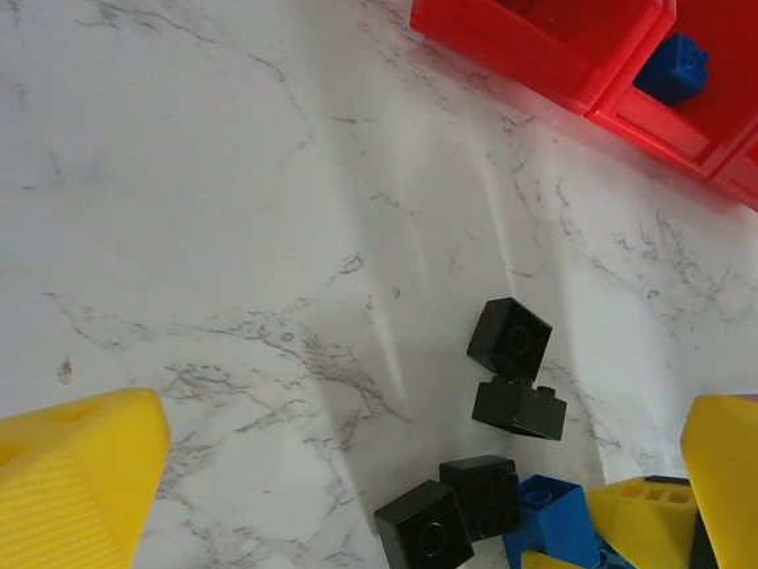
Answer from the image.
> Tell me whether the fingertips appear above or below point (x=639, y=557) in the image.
Above
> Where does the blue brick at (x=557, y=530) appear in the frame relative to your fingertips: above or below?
Below
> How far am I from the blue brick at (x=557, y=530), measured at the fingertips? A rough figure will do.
Around 18 centimeters
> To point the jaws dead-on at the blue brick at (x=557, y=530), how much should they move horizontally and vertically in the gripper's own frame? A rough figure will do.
Right: 6 centimeters, down: 15 centimeters
